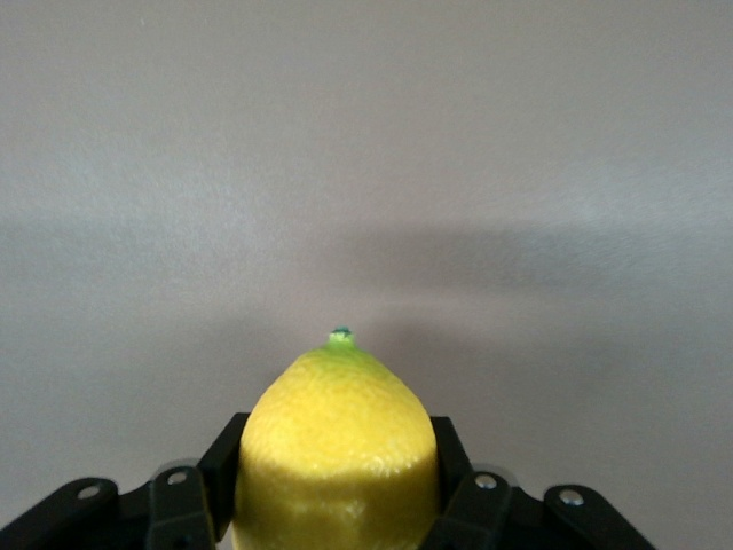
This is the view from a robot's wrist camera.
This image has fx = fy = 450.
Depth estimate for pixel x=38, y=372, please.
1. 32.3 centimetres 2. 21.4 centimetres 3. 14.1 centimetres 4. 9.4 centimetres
2. 21.4 centimetres
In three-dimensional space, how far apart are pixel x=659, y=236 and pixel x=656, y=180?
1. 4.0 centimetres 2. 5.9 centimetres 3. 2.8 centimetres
3. 2.8 centimetres
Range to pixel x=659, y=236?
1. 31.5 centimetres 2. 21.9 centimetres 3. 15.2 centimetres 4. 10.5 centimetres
2. 21.9 centimetres
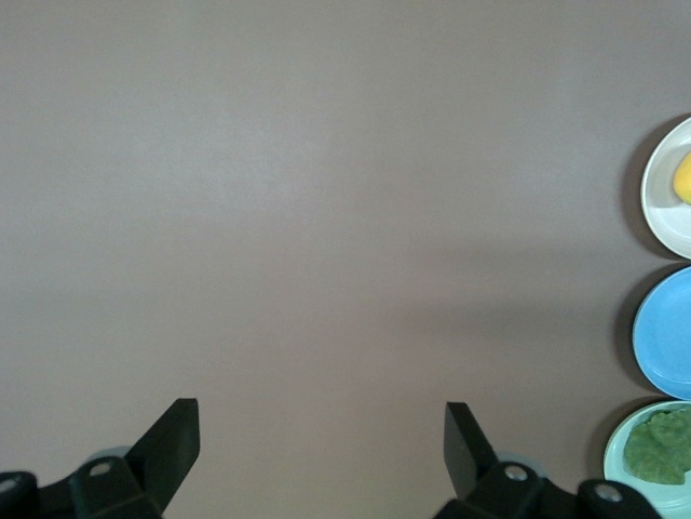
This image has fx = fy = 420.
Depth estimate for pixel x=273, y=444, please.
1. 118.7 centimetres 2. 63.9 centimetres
2. 63.9 centimetres
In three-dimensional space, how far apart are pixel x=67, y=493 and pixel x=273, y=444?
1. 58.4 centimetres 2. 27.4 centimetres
1. 58.4 centimetres
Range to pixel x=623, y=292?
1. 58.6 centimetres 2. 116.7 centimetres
1. 58.6 centimetres
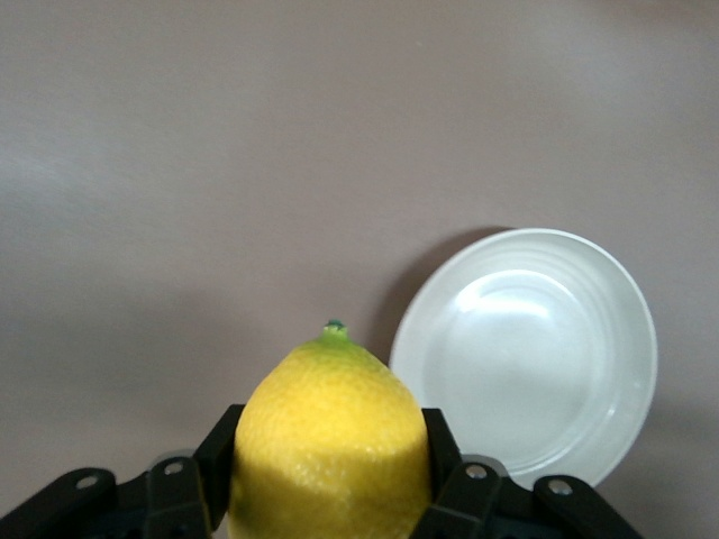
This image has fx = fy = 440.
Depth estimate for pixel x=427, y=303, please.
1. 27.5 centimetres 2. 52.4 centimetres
1. 27.5 centimetres
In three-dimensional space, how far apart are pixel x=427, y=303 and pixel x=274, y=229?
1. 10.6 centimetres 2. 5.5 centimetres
1. 10.6 centimetres
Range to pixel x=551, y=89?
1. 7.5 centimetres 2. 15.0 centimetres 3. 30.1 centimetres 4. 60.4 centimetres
3. 30.1 centimetres
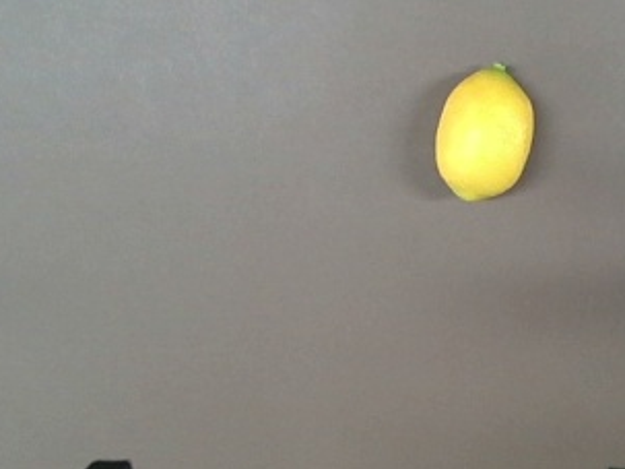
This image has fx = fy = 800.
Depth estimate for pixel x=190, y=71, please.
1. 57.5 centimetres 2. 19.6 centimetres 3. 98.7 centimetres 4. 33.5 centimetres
1. 57.5 centimetres
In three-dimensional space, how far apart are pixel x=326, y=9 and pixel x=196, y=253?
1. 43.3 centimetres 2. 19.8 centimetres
2. 19.8 centimetres
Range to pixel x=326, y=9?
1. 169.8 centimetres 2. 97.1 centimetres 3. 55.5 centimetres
3. 55.5 centimetres
